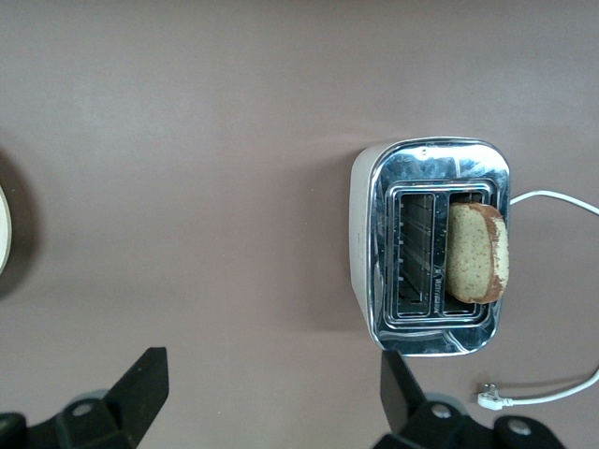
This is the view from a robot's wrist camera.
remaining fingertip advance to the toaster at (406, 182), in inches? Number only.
9

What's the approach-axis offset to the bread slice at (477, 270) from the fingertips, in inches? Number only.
8

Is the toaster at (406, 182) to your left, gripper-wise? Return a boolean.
false

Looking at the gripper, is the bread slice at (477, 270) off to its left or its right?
right

